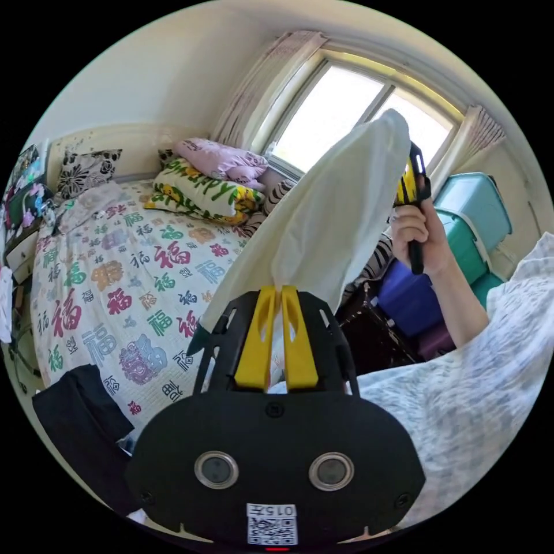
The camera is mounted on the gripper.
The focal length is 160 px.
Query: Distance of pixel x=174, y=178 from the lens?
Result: 92.3 cm
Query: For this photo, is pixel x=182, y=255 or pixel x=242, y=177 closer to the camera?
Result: Pixel x=182, y=255
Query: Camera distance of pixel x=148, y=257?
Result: 66.7 cm
